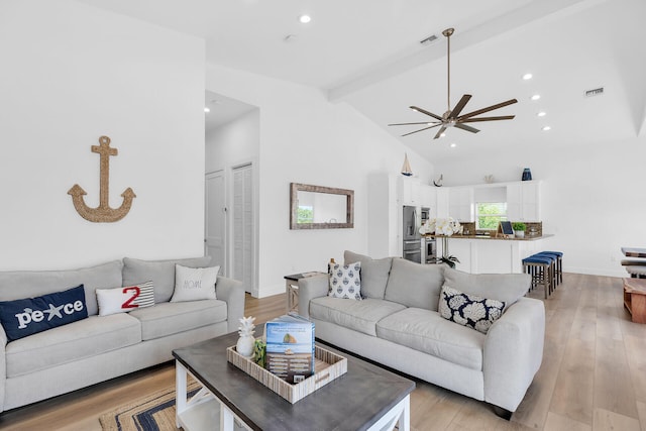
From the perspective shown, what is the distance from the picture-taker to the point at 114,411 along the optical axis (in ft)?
6.78

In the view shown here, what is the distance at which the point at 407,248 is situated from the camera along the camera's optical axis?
6.83 m

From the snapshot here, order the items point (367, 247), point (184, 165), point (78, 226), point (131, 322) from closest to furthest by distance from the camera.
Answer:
1. point (131, 322)
2. point (78, 226)
3. point (184, 165)
4. point (367, 247)

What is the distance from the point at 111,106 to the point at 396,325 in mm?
3328

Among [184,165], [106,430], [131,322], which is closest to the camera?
[106,430]

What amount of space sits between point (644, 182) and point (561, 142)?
1.60 m

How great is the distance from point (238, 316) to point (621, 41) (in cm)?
535

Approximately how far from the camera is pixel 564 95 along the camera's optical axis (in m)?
5.10

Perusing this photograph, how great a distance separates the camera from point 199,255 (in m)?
3.83

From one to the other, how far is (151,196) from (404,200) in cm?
491

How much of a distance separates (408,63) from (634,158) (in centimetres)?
537

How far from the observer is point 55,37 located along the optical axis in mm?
2883

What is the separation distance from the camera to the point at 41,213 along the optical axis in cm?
279

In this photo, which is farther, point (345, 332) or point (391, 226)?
point (391, 226)

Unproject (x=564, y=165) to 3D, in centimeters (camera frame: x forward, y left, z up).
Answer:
(715, -535, 112)

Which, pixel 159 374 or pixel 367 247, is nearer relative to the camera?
pixel 159 374

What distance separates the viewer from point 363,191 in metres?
6.66

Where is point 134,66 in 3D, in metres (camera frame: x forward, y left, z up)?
(3.32, 1.94, 1.54)

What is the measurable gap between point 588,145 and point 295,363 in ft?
26.6

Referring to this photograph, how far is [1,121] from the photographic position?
2621 millimetres

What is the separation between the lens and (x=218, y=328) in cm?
297

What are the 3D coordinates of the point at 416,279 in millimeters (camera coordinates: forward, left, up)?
(2961, -856, -583)
